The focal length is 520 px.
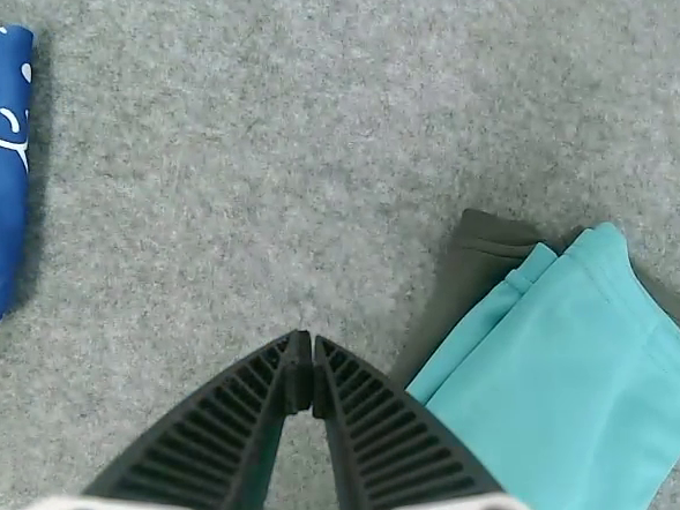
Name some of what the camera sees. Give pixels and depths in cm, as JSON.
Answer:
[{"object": "teal shirt", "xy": [566, 376], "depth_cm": 27.7}, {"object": "dark shirt", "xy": [463, 274], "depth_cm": 29.4}]

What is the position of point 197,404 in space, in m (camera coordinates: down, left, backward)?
(0.029, 0.028, -0.101)

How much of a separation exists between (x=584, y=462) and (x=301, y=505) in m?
0.158

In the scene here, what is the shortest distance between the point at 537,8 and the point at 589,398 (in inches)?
9.19

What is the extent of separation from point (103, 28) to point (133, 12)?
1.8 centimetres

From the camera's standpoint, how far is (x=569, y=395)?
0.278 meters

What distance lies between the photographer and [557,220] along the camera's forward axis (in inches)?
12.69

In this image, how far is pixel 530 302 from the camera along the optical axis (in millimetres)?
273

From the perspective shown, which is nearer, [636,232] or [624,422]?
[624,422]

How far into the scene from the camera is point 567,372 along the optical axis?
0.911ft

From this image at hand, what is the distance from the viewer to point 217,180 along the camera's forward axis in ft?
0.952

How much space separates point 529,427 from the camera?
274mm

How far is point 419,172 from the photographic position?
1.012 ft

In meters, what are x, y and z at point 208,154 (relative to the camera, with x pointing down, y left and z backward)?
(-0.056, 0.073, -0.290)

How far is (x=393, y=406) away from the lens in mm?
103

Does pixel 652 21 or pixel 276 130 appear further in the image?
pixel 652 21

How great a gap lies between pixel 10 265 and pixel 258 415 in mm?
222

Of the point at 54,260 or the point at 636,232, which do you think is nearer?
the point at 54,260
